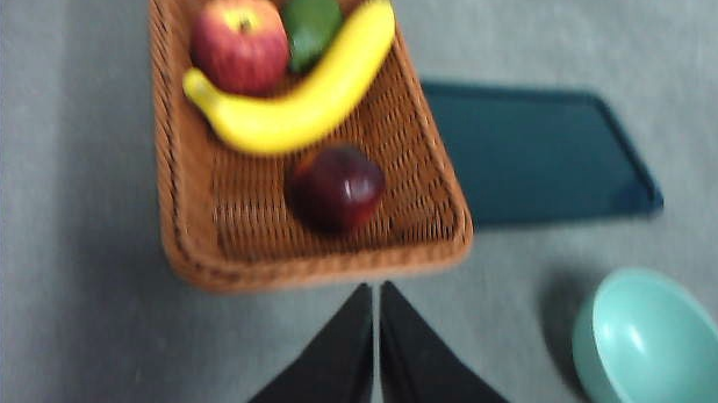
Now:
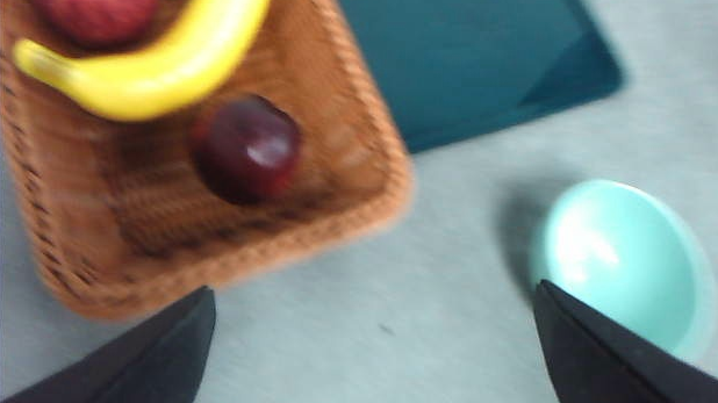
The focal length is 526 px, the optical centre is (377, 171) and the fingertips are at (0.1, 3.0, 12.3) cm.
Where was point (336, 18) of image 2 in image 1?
[422, 107]
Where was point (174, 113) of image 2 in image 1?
[280, 155]
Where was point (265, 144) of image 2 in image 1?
[358, 181]
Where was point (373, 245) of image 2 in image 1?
[426, 297]
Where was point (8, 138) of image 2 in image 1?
[162, 138]
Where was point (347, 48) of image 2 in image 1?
[429, 130]
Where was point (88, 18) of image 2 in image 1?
[238, 70]
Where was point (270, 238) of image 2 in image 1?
[350, 254]
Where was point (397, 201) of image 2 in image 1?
[460, 250]
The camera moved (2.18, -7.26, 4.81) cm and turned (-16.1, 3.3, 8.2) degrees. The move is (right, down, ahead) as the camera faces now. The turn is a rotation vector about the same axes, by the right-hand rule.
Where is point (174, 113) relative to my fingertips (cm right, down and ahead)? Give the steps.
In image 1: (280, 155)
Lens distortion: small
Without the rotation = (280, 155) rotated by (16.1, -3.3, -8.2) degrees = (231, 19)
Disparity in y = 19 − 113 = -94 px
Pixels from centre = 19 − 171 = -152 px
Depth = (focal length × move down − pixels from centre × move ahead) / disparity = (526 × (-7.26) − (-152) × 4.81) / (-94) = (-3818.76 − (-731.12)) / (-94) = -3087.64 / (-94) = 32.8 cm
Right of the camera = (x − centre x) × depth / focal length = (174 − 377) × 32.8 / 526 = -12.7 cm
Down from the camera = (y − centre y) × depth / focal length = (113 − 171) × 32.8 / 526 = -3.6 cm
Offset = (right, down, depth) − fingertips = (-12.7, -3.6, 32.8) − (0.1, 3.0, 12.3) = (-12.8, -6.6, 20.5) cm
Between the fingers? no
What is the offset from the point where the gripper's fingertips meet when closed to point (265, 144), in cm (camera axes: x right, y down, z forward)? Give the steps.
In image 1: (358, 181)
Lens distortion: small
Without the rotation = (358, 181) rotated by (16.1, -3.3, -8.2) degrees = (317, 35)
Disparity in y = 35 − 144 = -109 px
Pixels from centre = 35 − 171 = -136 px
Depth = (focal length × move down − pixels from centre × move ahead) / disparity = (526 × (-7.26) − (-136) × 4.81) / (-109) = (-3818.76 − (-654.16)) / (-109) = -3164.6 / (-109) = 29.0 cm
Right of the camera = (x − centre x) × depth / focal length = (265 − 377) × 29.0 / 526 = -6.2 cm
Down from the camera = (y − centre y) × depth / focal length = (144 − 171) × 29.0 / 526 = -1.5 cm
Offset = (right, down, depth) − fingertips = (-6.2, -1.5, 29.0) − (0.1, 3.0, 12.3) = (-6.3, -4.5, 16.7) cm
Between the fingers? no
